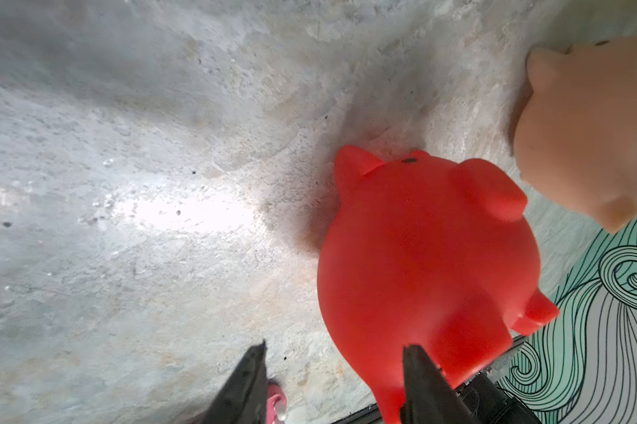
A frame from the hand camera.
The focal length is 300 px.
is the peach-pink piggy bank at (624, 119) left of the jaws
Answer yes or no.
no
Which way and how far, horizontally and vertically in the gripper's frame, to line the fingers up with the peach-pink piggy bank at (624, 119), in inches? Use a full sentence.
The alignment correction needed for the peach-pink piggy bank at (624, 119) in the tool frame is 6.8 in to the right and 1.5 in up.
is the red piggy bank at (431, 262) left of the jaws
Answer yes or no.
no
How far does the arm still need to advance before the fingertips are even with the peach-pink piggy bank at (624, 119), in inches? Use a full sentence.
The peach-pink piggy bank at (624, 119) lies ahead of the gripper tips, along the gripper axis, by 4.5 in.
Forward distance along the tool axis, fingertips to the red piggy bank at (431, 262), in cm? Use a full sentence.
The red piggy bank at (431, 262) lies ahead of the gripper tips, along the gripper axis, by 3.4 cm.
